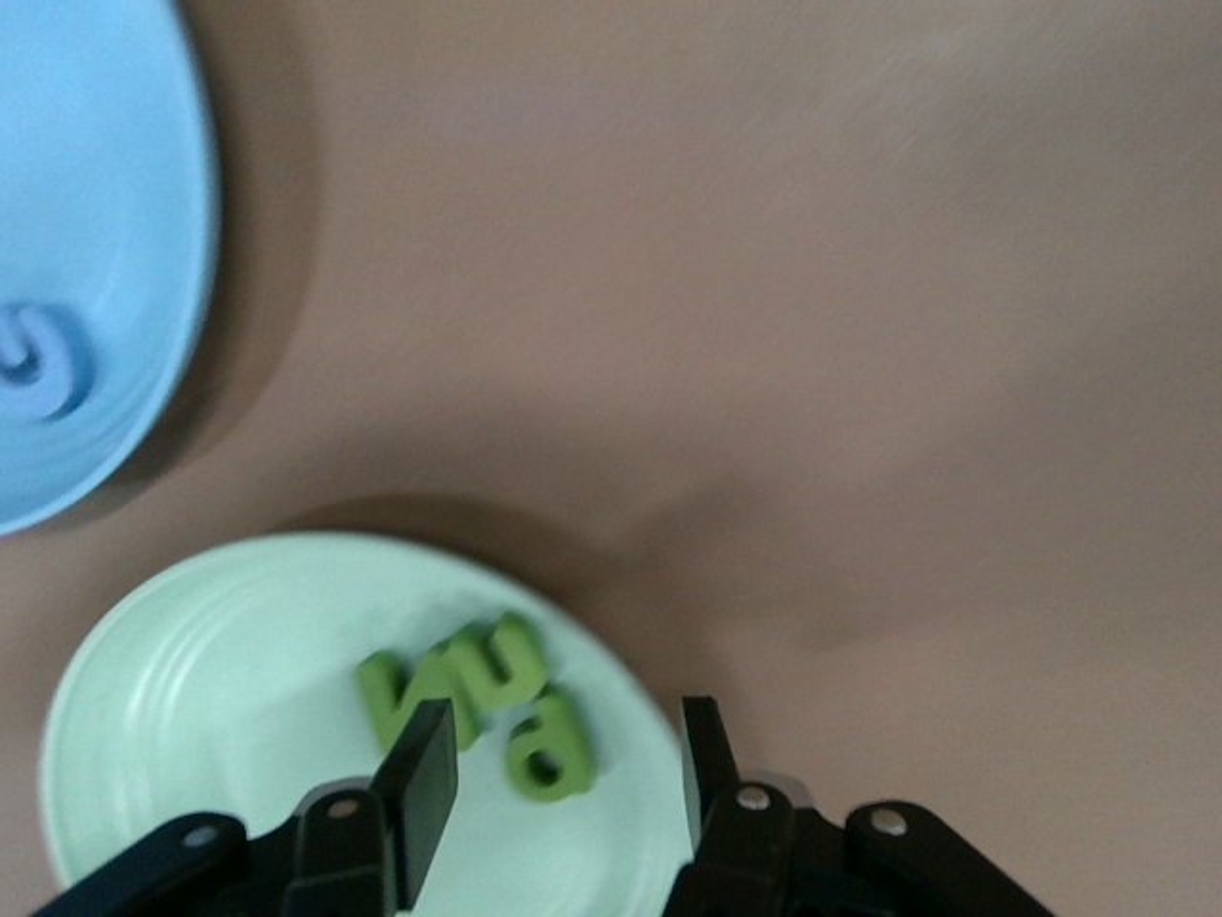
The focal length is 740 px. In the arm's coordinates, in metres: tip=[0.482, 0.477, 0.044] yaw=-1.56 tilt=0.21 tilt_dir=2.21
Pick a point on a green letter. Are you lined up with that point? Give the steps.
Green letter: pixel (548, 759)
Going straight down, the gripper lands at: (595, 653)
Error right in the picture ≈ -0.016 m
Error up in the picture ≈ -0.039 m
Picture right, in the arm's axes = (cos(yaw), sin(yaw)) = (cos(-1.56), sin(-1.56)) = (0.011, -1.000)
Picture up, in the arm's axes = (-sin(yaw), cos(yaw)) = (1.000, 0.011)
Move = error right × picture right + error up × picture up = -0.016 × (0.011, -1.000) + (-0.039) × (1.000, 0.011) = (-0.039, 0.016) m
Goal = tip + move = (0.482, 0.477) + (-0.039, 0.016) = (0.443, 0.493) m
Length of the move = √((-0.039)² + 0.016²) = 0.042 m
Lined up (within 0.02 m)? 0.042 ≥ 0.02, so no
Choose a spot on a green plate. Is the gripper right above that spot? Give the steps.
Green plate: pixel (210, 696)
Going straight down, the gripper lands at: (595, 653)
Error right in the picture ≈ -0.122 m
Error up in the picture ≈ -0.027 m
Picture right, in the arm's axes = (cos(yaw), sin(yaw)) = (cos(-1.56), sin(-1.56)) = (0.011, -1.000)
Picture up, in the arm's axes = (-sin(yaw), cos(yaw)) = (1.000, 0.011)
Move = error right × picture right + error up × picture up = -0.122 × (0.011, -1.000) + (-0.027) × (1.000, 0.011) = (-0.028, 0.122) m
Goal = tip + move = (0.482, 0.477) + (-0.028, 0.122) = (0.454, 0.599) m
Length of the move = √((-0.028)² + 0.122²) = 0.125 m
Lined up (within 0.02 m)? 0.125 ≥ 0.02, so no
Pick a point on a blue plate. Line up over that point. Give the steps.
Blue plate: pixel (107, 148)
Going straight down, the gripper lands at: (595, 653)
Error right in the picture ≈ -0.129 m
Error up in the picture ≈ 0.132 m
Picture right, in the arm's axes = (cos(yaw), sin(yaw)) = (cos(-1.56), sin(-1.56)) = (0.011, -1.000)
Picture up, in the arm's axes = (-sin(yaw), cos(yaw)) = (1.000, 0.011)
Move = error right × picture right + error up × picture up = -0.129 × (0.011, -1.000) + 0.132 × (1.000, 0.011) = (0.131, 0.130) m
Goal = tip + move = (0.482, 0.477) + (0.131, 0.130) = (0.613, 0.607) m
Length of the move = √(0.131² + 0.130²) = 0.185 m
Already lined up (within 0.02 m)? 0.185 ≥ 0.02, so no
